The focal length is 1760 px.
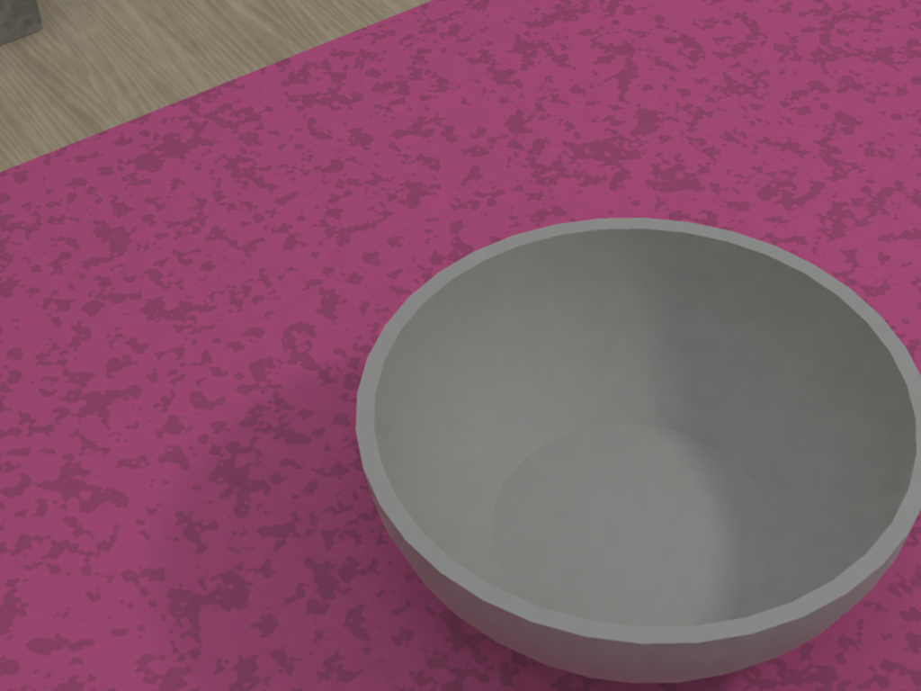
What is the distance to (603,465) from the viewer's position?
0.323m

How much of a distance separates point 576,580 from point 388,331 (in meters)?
0.054

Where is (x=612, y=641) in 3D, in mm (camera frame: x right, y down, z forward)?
(22, 43, 258)

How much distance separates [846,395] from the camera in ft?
1.019

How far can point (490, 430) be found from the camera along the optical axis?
12.72 inches

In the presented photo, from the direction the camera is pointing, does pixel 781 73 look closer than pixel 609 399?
No

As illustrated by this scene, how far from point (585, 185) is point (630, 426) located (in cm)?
7.5

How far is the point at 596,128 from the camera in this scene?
1.312 ft

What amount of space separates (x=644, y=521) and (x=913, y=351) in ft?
0.240

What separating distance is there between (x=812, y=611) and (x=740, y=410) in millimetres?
70

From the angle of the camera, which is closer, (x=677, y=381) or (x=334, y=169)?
(x=677, y=381)

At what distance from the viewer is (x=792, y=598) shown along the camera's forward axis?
0.295 m

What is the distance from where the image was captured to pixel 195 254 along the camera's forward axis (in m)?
0.372

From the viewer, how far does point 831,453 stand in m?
0.311

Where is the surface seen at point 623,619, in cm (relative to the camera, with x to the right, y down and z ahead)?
(2.8, 4.6, 29.9)

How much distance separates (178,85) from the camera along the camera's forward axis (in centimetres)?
179.5

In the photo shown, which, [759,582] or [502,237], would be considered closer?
[759,582]
